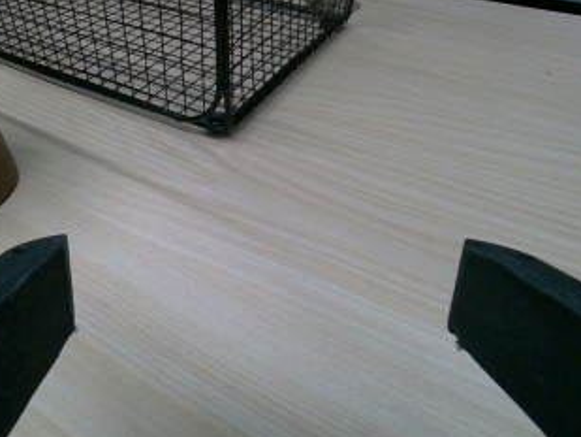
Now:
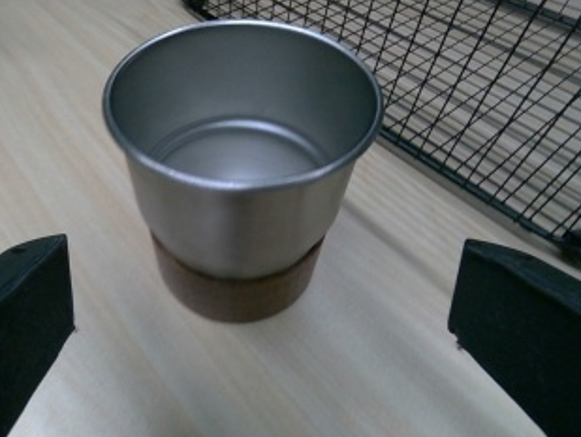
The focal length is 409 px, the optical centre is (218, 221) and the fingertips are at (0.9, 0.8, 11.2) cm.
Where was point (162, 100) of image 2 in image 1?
out of view
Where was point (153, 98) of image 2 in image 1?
out of view
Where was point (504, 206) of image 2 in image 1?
[158, 107]
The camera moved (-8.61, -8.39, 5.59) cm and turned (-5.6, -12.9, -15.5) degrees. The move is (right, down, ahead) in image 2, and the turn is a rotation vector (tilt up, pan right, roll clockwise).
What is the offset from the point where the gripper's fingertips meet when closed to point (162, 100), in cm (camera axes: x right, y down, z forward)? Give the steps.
Match in image 1: out of view, so can't triangulate
Depth ≈ 14.5 cm
Right of the camera = (x - centre x) * depth / focal length = (162 - 218) * 14.5 / 409 = -2.0 cm
Down from the camera = (y - centre y) * depth / focal length = (100 - 221) * 14.5 / 409 = -4.3 cm
From the fingertips = (right, down, depth) - fingertips = (-2.0, -4.3, 14.5) - (0.9, 0.8, 11.2) = (-2.9, -5.1, 3.3) cm
Between the fingers? no
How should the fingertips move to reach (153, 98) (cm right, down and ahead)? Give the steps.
Match in image 1: out of view, so can't triangulate
Depth ≈ 14.1 cm
Right of the camera = (x - centre x) * depth / focal length = (153 - 218) * 14.1 / 409 = -2.2 cm
Down from the camera = (y - centre y) * depth / focal length = (98 - 221) * 14.1 / 409 = -4.2 cm
From the fingertips = (right, down, depth) - fingertips = (-2.2, -4.2, 14.1) - (0.9, 0.8, 11.2) = (-3.1, -5.0, 2.9) cm
Between the fingers? no
